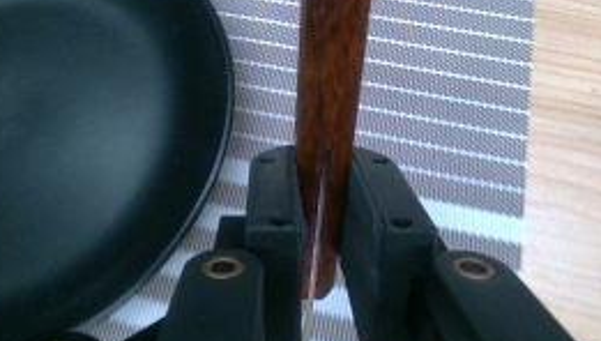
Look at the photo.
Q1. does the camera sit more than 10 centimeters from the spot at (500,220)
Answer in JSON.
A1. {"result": true}

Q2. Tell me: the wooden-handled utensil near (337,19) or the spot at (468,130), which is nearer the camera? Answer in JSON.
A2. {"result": "wooden-handled utensil near (337,19)"}

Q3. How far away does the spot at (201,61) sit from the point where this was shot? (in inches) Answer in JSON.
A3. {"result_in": 8.6}

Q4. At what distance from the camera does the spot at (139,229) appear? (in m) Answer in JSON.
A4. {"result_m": 0.196}

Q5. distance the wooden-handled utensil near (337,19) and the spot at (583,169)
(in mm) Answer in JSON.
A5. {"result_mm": 188}

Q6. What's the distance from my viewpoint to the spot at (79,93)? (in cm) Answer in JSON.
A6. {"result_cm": 22.6}

